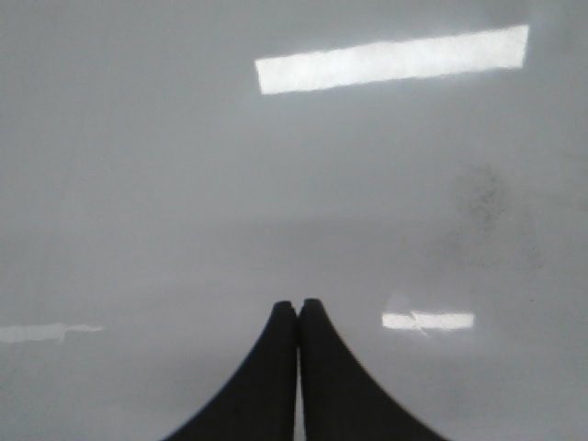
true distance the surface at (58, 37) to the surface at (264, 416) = 10 in
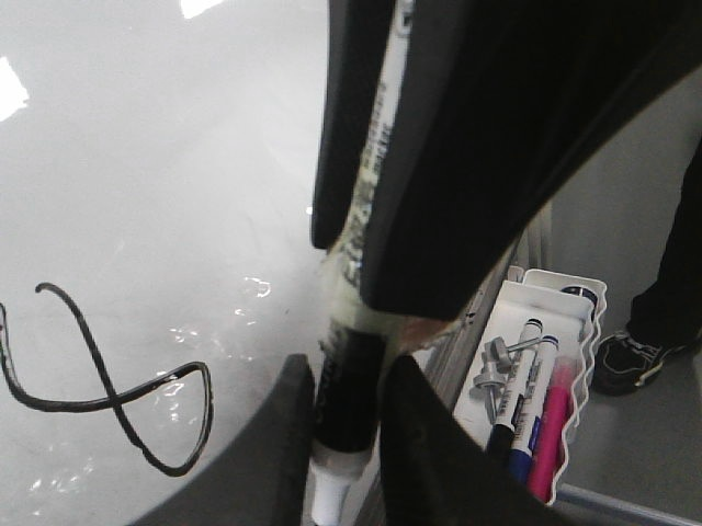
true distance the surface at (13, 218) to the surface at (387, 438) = 6 in
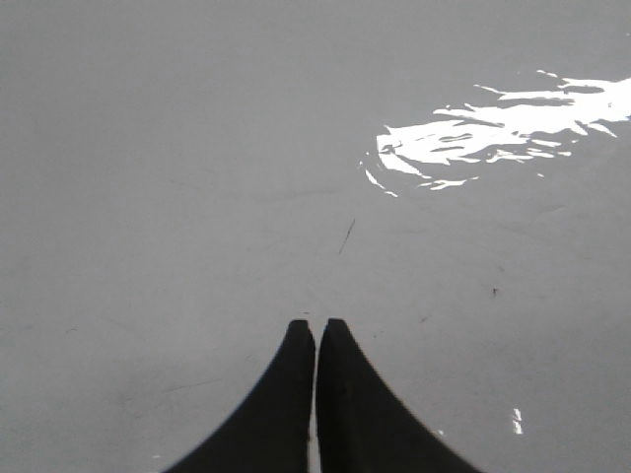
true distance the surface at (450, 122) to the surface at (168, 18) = 7 in
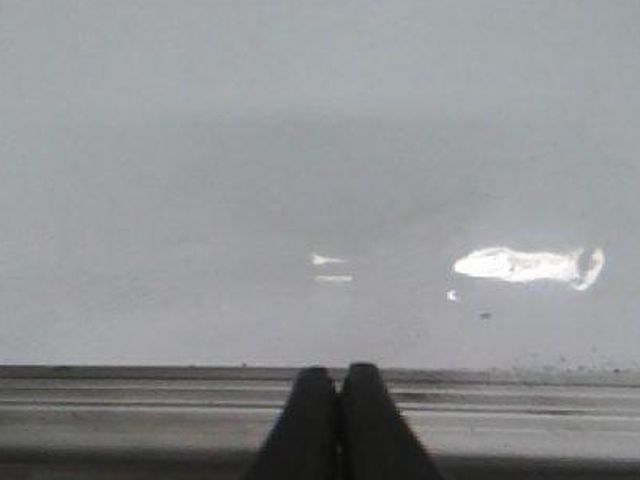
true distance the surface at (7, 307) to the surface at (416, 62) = 4 in
